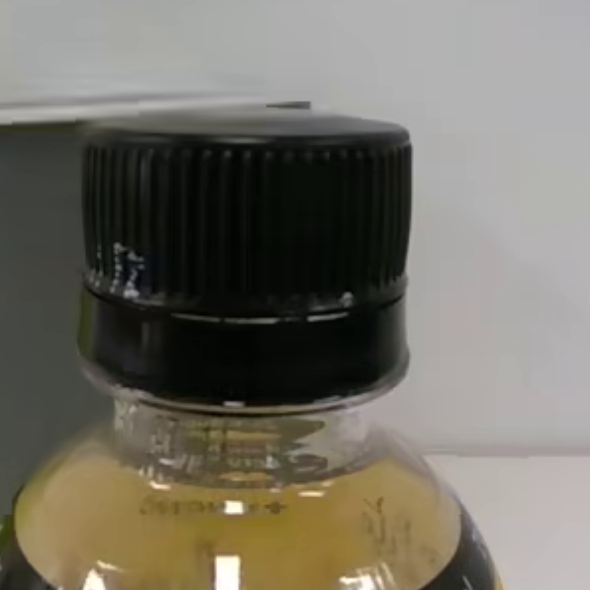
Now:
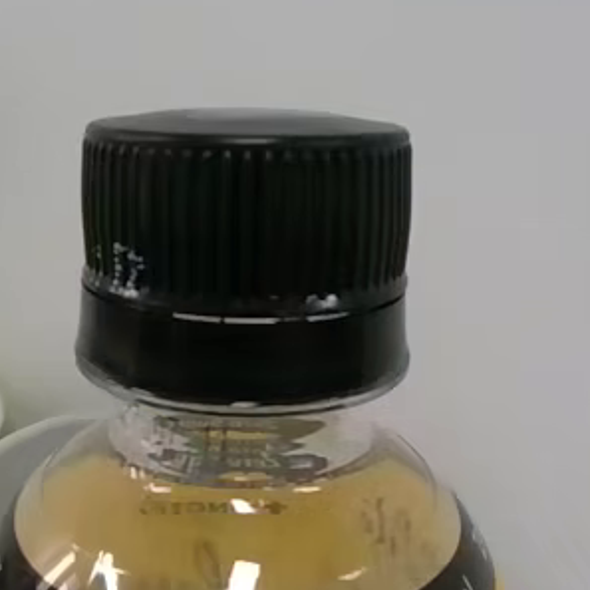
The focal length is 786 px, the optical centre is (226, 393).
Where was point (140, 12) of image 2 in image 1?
out of view
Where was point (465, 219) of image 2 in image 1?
out of view
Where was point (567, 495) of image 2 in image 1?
[426, 94]
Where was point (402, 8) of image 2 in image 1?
out of view
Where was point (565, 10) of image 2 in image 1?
out of view
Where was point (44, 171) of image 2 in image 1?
out of view
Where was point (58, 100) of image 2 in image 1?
out of view
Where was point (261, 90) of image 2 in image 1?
out of view
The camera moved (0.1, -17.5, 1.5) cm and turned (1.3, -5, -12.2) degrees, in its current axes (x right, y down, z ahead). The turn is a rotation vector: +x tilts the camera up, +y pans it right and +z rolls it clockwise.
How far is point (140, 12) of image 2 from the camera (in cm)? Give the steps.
Same point in image 1: out of view, so can't triangulate
Estimated depth: about 35.9 cm
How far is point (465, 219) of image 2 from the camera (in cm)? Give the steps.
Same point in image 1: out of view, so can't triangulate
Estimated depth: about 36.0 cm
